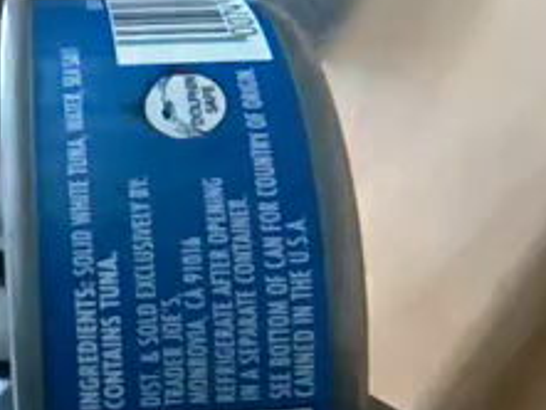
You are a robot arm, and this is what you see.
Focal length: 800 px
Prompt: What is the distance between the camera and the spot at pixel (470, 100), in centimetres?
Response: 17.2 centimetres

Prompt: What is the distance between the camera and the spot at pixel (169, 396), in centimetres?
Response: 7.2 centimetres

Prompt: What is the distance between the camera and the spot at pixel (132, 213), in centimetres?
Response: 7.4 centimetres

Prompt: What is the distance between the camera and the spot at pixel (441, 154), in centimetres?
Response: 17.7 centimetres

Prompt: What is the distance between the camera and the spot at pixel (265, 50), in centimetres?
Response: 8.7 centimetres

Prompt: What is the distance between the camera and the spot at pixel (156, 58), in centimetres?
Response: 8.3 centimetres

